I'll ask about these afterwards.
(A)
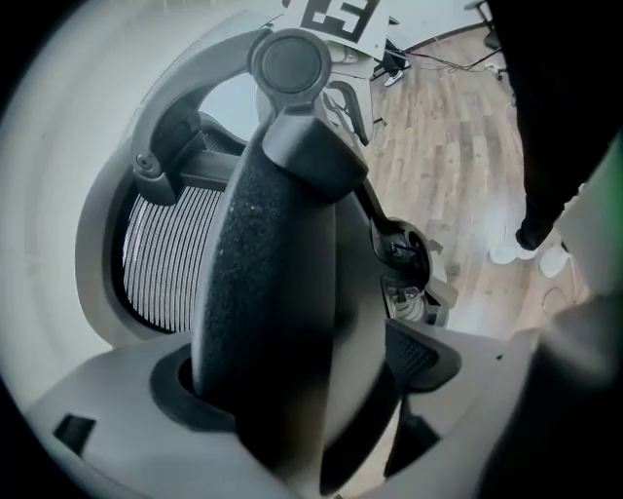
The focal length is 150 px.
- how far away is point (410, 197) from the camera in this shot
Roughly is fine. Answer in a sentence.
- That's 36 inches.
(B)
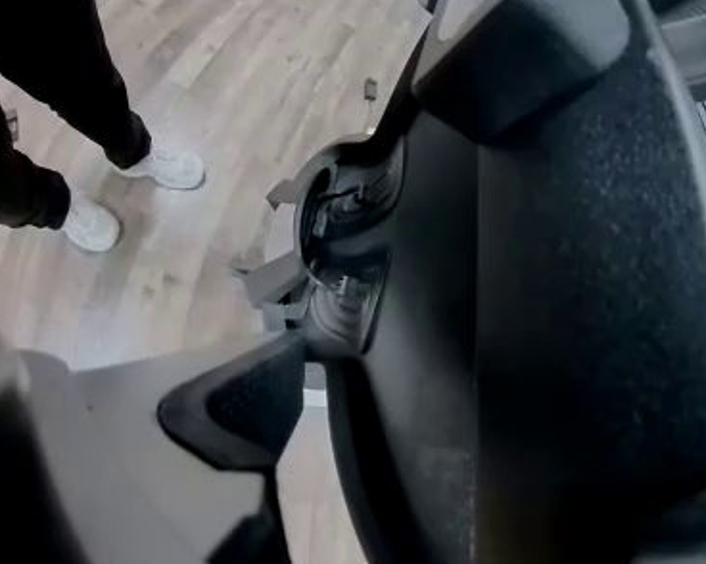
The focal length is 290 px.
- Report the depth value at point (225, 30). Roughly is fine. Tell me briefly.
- About 31 inches.
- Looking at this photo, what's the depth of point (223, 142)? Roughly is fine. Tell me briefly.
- Roughly 34 inches.
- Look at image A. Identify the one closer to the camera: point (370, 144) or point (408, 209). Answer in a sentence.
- The closer one is point (408, 209).
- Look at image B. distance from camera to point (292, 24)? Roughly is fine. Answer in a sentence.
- I'd say 35 inches.
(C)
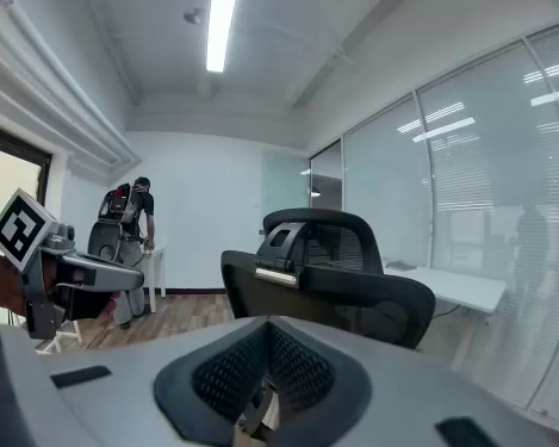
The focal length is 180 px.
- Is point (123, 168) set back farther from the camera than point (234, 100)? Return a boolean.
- False
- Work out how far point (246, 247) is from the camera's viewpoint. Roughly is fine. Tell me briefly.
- Depth: 106 inches.
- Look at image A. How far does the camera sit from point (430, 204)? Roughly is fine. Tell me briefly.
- Somewhere near 31 inches.
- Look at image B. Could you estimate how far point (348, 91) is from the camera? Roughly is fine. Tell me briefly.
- 40 inches.
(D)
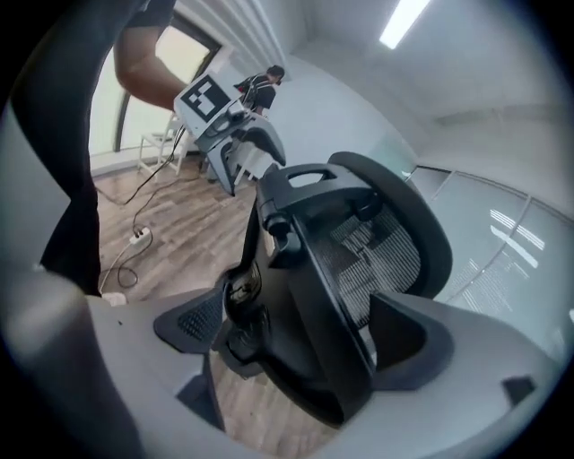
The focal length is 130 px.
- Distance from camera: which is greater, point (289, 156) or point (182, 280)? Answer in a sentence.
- Point (289, 156) is farther.
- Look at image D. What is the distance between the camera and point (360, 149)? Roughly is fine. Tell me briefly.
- 76 inches from the camera.
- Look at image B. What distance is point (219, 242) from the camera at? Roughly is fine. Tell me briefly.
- 35 inches or so.
